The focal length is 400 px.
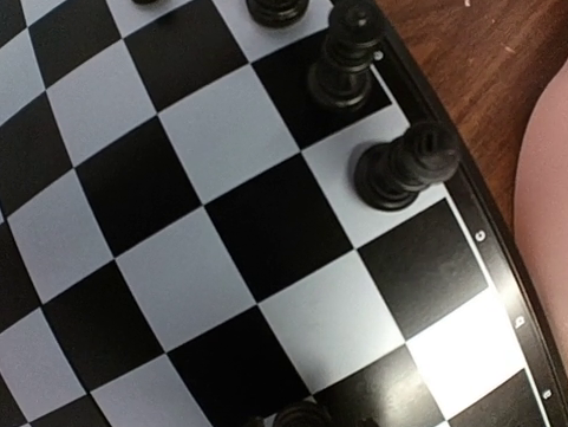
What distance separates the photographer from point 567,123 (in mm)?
105

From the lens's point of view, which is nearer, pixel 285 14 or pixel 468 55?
pixel 285 14

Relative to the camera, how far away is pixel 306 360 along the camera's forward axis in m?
0.108

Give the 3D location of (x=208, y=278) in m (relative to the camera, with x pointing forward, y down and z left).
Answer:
(0.110, 0.018, 0.021)

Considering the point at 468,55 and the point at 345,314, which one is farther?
the point at 468,55

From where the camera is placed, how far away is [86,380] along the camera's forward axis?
0.109 m

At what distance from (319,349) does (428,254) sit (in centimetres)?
4.2

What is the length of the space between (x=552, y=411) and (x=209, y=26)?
17.4 cm

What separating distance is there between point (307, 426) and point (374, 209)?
63 mm

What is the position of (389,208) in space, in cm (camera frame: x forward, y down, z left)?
(10.6, -0.1, -2.9)

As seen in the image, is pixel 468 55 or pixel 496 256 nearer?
pixel 496 256

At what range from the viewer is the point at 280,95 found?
113 mm

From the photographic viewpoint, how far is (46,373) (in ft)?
0.357

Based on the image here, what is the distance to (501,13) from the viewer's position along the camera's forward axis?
0.132 meters

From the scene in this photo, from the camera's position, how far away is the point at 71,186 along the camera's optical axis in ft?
0.369

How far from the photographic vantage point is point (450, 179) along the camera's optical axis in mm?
111

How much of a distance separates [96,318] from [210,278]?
39 mm

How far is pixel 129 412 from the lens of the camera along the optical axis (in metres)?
0.108

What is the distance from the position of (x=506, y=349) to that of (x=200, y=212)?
104mm

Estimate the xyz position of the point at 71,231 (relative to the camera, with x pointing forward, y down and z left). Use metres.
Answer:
(0.112, 0.005, 0.066)

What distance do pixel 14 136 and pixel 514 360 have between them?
0.599ft
